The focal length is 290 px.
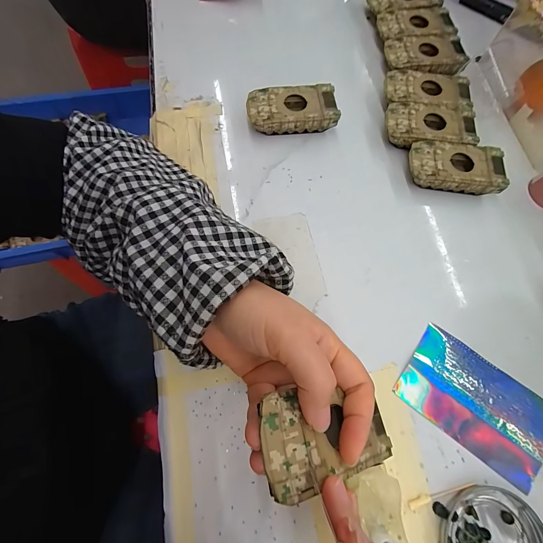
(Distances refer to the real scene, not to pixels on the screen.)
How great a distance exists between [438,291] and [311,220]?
14.1cm

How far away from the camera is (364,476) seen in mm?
193

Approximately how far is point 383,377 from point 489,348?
0.348 ft

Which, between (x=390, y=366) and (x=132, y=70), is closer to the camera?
(x=390, y=366)

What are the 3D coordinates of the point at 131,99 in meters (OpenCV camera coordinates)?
(-0.315, -0.387, 0.648)

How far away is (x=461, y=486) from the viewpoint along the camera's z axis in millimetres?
226

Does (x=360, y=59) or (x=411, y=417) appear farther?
(x=360, y=59)

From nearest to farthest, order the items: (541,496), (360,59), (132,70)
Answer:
(541,496) → (360,59) → (132,70)

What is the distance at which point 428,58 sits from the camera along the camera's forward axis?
34.8 cm

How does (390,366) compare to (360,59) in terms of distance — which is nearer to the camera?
(390,366)

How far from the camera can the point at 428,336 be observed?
26.2 centimetres

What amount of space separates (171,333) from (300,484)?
0.336ft

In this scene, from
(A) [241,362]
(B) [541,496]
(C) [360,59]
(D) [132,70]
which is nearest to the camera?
(A) [241,362]

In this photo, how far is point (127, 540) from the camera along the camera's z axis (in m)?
0.354

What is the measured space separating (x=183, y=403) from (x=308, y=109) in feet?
1.028

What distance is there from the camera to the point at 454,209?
1.013 ft

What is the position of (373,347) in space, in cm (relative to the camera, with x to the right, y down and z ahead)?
(9.1, 6.9, 25.9)

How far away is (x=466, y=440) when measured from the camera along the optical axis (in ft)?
0.771

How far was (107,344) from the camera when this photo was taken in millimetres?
398

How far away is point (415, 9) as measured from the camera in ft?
1.247

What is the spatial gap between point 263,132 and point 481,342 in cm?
30.4

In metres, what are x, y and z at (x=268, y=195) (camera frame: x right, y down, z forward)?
(-0.003, -0.080, 0.303)

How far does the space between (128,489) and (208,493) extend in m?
0.223
